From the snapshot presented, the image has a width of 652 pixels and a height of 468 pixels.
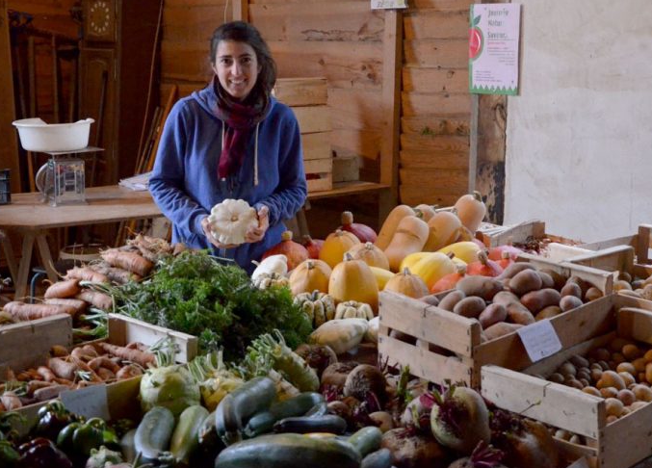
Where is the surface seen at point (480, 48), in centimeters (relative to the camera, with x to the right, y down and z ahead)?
(85, -102, 506)

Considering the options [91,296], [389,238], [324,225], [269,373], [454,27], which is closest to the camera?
[269,373]

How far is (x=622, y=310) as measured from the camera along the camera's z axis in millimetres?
2725

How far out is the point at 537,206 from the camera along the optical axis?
16.0ft

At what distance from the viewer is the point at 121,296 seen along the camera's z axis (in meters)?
2.75

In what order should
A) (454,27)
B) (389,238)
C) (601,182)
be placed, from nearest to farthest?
1. (389,238)
2. (601,182)
3. (454,27)

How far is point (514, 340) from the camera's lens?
2398 millimetres

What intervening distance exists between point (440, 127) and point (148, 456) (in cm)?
424

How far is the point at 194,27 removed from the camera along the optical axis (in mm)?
7221

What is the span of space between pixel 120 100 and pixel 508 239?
4.37 metres

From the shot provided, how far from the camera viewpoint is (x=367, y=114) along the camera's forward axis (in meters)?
6.08

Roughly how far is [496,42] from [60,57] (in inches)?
163

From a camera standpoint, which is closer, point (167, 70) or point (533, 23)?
point (533, 23)

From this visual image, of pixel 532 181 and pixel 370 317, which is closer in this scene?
pixel 370 317

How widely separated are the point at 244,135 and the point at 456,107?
2197 mm

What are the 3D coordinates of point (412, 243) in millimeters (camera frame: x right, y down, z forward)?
(332, 35, 3538)

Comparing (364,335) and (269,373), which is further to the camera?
(364,335)

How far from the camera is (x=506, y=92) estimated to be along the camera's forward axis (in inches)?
195

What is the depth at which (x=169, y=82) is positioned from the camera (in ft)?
24.7

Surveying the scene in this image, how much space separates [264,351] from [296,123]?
71.1 inches

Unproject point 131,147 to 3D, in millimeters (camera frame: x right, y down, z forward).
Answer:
(-1589, -704, 7564)

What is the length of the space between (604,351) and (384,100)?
3.53 metres

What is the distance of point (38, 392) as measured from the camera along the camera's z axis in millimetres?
2057
